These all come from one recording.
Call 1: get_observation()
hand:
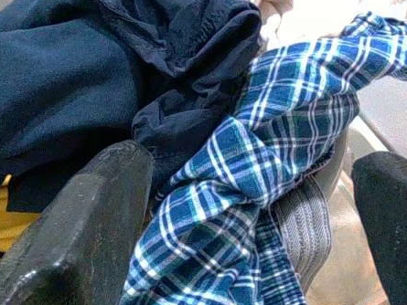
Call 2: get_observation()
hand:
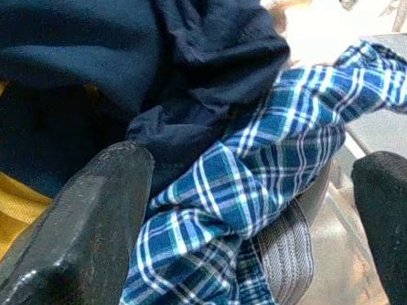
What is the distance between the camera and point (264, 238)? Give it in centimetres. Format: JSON {"answer_cm": 20.5}
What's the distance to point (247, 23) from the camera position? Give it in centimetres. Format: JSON {"answer_cm": 17.5}
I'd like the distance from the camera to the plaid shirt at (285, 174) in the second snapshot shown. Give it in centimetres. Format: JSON {"answer_cm": 18.3}
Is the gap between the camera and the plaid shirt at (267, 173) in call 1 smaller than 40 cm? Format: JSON {"answer": true}
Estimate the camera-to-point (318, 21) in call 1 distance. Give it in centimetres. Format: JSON {"answer_cm": 19.6}
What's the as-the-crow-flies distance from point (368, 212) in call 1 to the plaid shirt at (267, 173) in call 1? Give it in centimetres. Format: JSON {"answer_cm": 8.4}
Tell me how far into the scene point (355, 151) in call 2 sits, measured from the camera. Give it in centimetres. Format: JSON {"answer_cm": 50.5}
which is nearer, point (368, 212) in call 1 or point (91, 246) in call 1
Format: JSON {"answer": "point (91, 246) in call 1"}
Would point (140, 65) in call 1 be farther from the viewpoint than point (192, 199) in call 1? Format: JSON {"answer": true}
